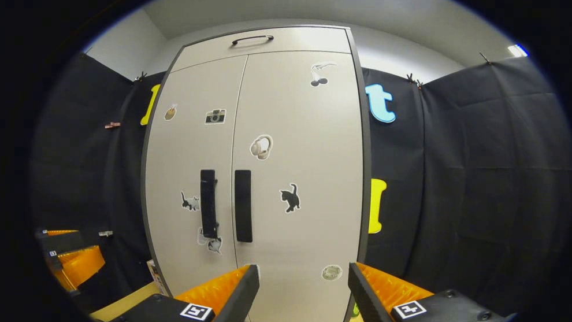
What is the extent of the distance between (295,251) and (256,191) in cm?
14.0

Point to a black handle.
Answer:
(251, 39)

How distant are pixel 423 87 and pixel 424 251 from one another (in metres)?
0.995

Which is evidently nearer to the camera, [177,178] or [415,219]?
[177,178]

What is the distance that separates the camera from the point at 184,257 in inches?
13.20

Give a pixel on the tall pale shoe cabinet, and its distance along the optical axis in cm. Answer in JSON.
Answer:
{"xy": [289, 243], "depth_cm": 29.5}

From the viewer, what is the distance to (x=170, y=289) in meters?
0.332

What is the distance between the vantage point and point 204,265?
0.323 metres

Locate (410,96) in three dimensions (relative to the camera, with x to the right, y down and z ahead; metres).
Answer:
(0.659, -0.432, 0.789)

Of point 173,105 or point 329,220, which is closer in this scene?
point 329,220

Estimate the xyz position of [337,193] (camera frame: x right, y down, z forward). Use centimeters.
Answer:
(8.6, 6.1, 29.3)

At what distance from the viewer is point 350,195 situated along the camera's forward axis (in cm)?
28.9

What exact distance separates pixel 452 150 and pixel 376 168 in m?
0.386

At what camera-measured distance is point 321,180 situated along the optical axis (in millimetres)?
300

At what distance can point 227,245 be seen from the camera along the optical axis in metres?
0.315

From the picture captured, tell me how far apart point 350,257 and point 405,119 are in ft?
2.651

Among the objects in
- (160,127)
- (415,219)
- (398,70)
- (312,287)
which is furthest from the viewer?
(398,70)

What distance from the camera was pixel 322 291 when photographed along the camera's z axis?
27.3cm

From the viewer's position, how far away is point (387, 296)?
0.067m
